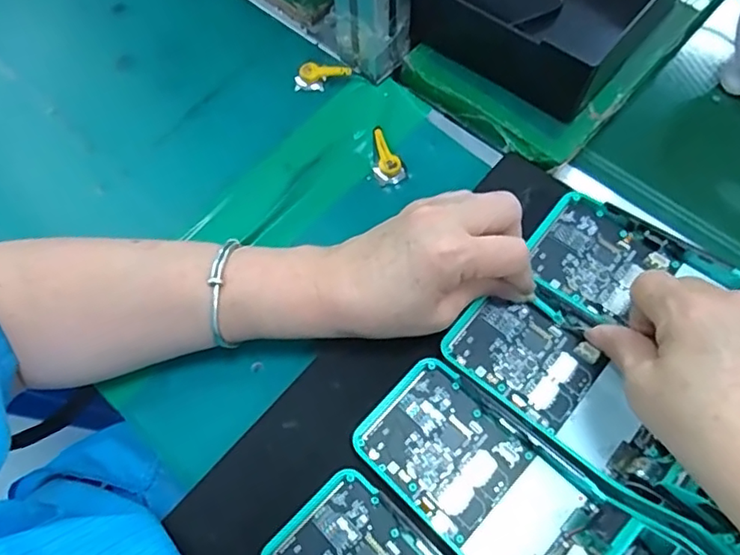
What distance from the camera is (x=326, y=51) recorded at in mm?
475

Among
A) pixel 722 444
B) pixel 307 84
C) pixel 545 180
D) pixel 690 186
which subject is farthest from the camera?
pixel 690 186

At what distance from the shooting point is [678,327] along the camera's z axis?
0.879ft

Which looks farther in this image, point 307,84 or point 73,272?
point 307,84

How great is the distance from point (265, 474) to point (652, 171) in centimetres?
44.5

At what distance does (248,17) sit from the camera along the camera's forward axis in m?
0.496

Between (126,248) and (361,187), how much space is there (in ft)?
0.577

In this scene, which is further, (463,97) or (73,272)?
(463,97)

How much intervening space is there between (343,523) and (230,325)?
5.05 inches

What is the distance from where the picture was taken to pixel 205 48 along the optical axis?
0.477m

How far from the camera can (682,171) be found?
1.793 ft

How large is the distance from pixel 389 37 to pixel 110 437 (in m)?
0.412

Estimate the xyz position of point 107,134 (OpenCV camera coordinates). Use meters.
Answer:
(-0.211, -0.115, 0.449)

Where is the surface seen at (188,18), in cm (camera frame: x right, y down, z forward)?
(-15.9, -22.7, 49.4)

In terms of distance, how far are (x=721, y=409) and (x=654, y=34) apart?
1.042 feet

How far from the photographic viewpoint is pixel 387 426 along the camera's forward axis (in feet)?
1.109

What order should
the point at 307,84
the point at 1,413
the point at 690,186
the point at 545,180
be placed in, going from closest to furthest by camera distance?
the point at 1,413 < the point at 545,180 < the point at 307,84 < the point at 690,186

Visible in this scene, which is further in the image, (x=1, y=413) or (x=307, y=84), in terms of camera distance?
(x=307, y=84)

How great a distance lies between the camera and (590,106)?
1.396 ft

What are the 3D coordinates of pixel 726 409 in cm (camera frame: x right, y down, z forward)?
(14.6, 5.4, 24.7)

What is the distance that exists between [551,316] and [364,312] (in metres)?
0.122

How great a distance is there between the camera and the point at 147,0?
19.75 inches

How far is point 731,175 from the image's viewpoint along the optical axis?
1.729 feet
